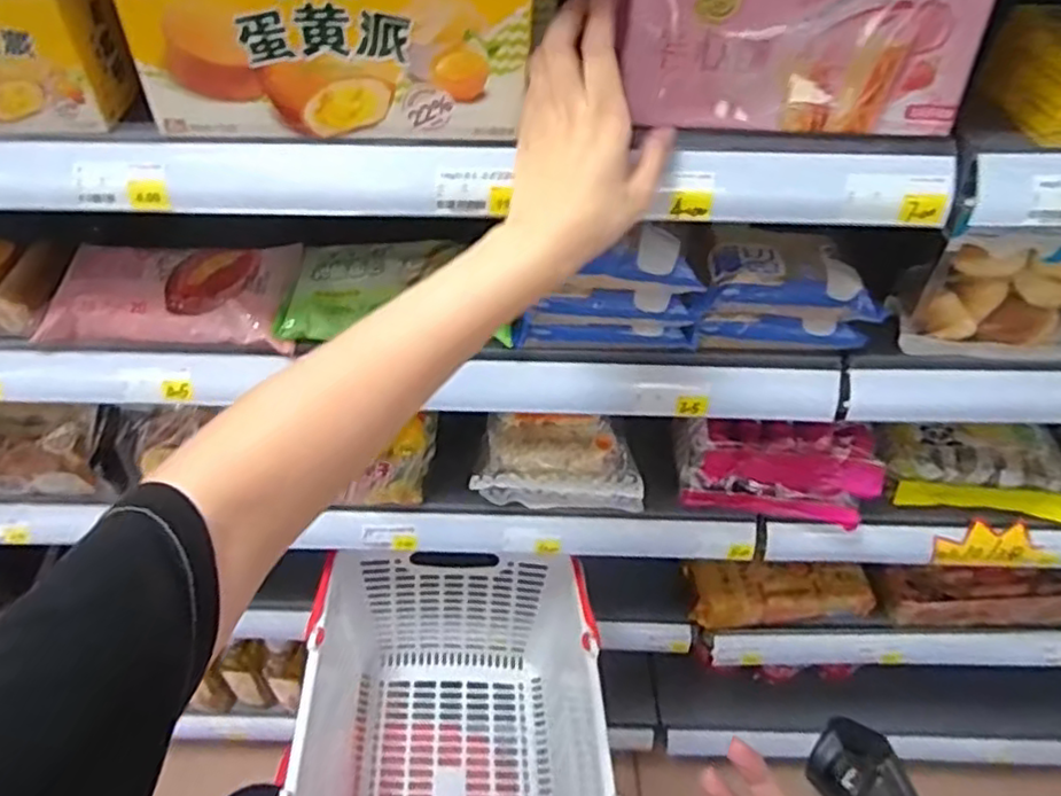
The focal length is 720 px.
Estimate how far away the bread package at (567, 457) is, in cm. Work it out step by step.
Edge pixels: (469, 484), (644, 491)
Actual size ≈ 18.3 cm
Apparent size = sqrt((644 - 469)^2 + (491 - 484)^2) = 175 px
Depth = focal length * actual size / apparent size = 720 * 18.3 / 175 = 75.3 cm
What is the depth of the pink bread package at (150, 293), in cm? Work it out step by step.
Edge pixels: (31, 339), (292, 346)
Actual size ≈ 21.9 cm
Apparent size = sqrt((292 - 31)^2 + (346 - 339)^2) = 261 px
Depth = focal length * actual size / apparent size = 720 * 21.9 / 261 = 60.4 cm
